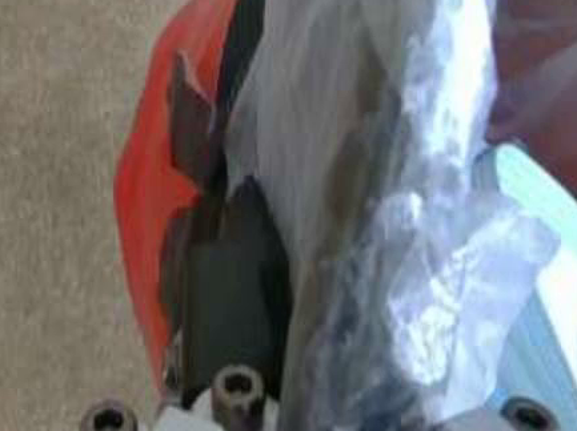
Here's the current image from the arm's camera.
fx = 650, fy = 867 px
camera to the point at 56,28 distance pls
Report lengths in millimetres. Answer in JSON.
=> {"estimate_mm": 518}
If you measured straight from the point at 56,28 to the point at 40,133 with a ruler, what would you get in millimetres? Answer in JSON.
=> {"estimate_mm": 70}
Estimate the camera's range to the point at 160,0. Report lengths in millimetres. Answer in JSON.
=> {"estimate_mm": 572}
I'd like the distance from the camera to the point at 33,375. Report lengths in millimetres. Answer in JSON.
=> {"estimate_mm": 471}
please estimate depth for the point at 72,140
Report lengths in millimetres. Answer in JSON.
=> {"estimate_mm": 513}
Quick check: how far is the point at 15,3 from the point at 33,375 in millimetres? Answer in JSON.
=> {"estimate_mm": 223}
